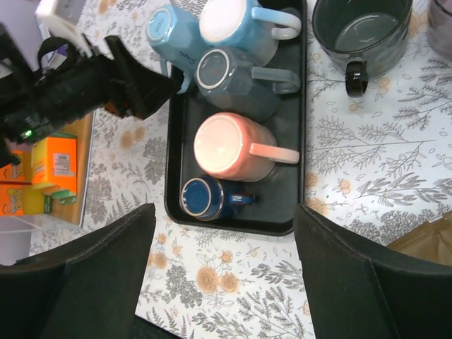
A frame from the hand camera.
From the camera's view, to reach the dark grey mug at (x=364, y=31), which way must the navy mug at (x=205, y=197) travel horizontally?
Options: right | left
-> right
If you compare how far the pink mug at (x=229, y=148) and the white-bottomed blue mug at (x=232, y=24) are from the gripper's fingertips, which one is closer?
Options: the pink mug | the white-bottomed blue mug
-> the pink mug
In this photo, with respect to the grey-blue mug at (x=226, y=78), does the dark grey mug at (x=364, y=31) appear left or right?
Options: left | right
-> right
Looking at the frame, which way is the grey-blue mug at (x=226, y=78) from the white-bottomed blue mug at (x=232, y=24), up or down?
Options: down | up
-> down
